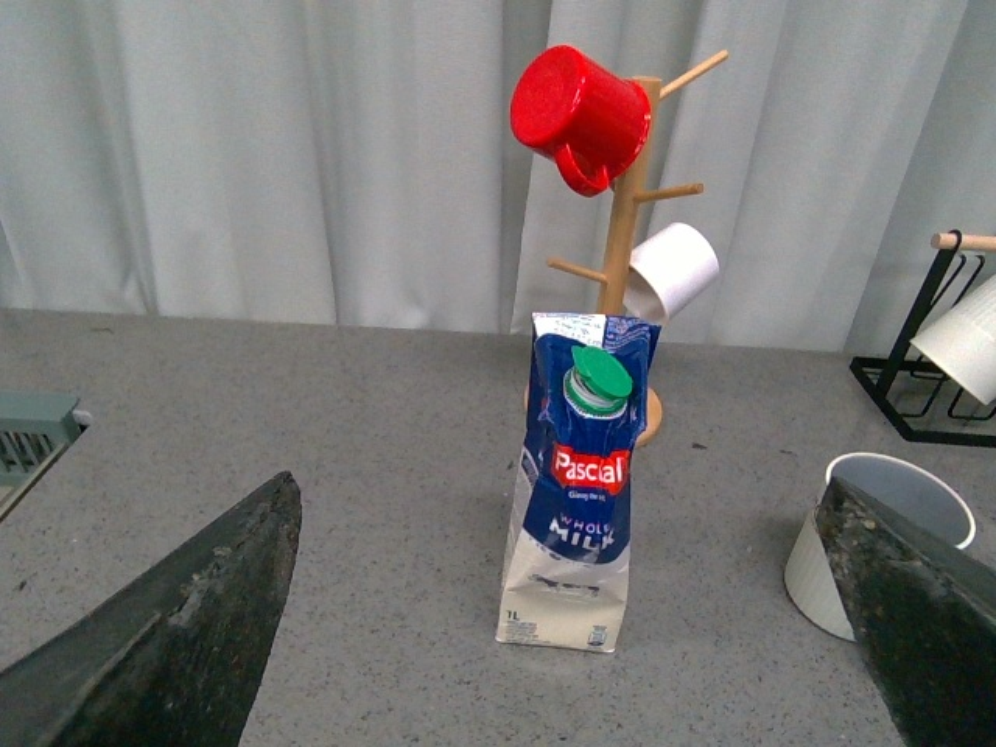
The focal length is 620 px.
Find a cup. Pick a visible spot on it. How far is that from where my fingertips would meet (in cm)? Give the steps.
Where the fingertips would meet: at (560, 496), depth ≈ 10.2 cm
Cup: at (579, 115), depth ≈ 38.4 cm
Ahead = object depth - fingertip depth = 38.4 - 10.2 = 28.2 cm
Right of the fingertips ≈ 4.1 cm
Down from the fingertips ≈ -18.5 cm
Straight-line distance = sqrt(ahead^2 + right^2 + down^2) = sqrt(28.2^2 + 4.1^2 + (-18.5)^2) = 34.0 cm
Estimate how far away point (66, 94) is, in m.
0.60
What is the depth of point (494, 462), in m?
0.53
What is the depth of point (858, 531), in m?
0.09
